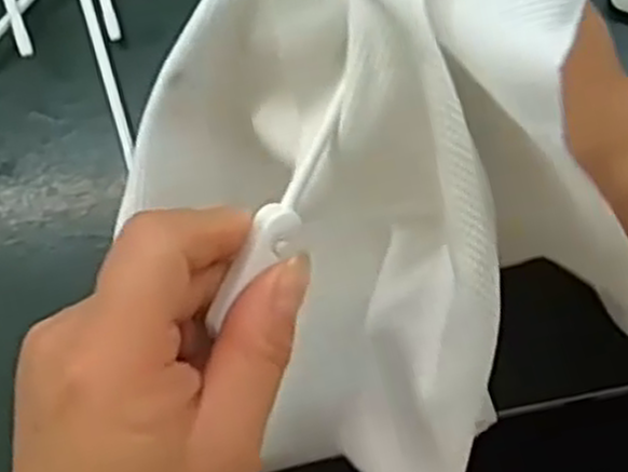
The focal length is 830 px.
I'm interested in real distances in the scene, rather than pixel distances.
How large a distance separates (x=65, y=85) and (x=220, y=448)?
23.6cm

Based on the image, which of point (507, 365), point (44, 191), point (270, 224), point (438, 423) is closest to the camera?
point (270, 224)

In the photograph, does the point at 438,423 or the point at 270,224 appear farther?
the point at 438,423

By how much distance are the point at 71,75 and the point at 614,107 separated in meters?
0.26

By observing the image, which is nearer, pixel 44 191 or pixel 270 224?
pixel 270 224

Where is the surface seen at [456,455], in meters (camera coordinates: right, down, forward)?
(0.048, 0.073, 0.280)

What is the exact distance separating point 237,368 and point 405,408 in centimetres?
7.6

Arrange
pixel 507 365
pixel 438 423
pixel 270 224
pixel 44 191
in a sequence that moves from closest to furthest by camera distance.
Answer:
pixel 270 224, pixel 438 423, pixel 507 365, pixel 44 191

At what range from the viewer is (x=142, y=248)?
221 mm

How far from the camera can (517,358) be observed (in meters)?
0.34

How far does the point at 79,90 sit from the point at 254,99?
5.49 inches

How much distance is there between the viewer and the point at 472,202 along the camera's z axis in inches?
9.30

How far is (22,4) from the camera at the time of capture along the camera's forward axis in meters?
0.40

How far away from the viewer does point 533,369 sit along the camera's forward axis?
336 millimetres

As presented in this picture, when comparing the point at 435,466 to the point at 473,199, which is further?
the point at 435,466

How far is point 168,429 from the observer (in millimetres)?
221

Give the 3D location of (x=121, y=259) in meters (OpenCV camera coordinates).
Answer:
(-0.049, 0.006, 0.220)

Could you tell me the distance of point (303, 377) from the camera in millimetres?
354

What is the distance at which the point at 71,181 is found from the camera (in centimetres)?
39.4

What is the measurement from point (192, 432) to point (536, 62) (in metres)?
0.13

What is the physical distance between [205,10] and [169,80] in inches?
1.18

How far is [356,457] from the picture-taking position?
0.30 metres

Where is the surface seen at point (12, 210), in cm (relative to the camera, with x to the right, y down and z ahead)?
(-13.5, -1.2, 39.3)
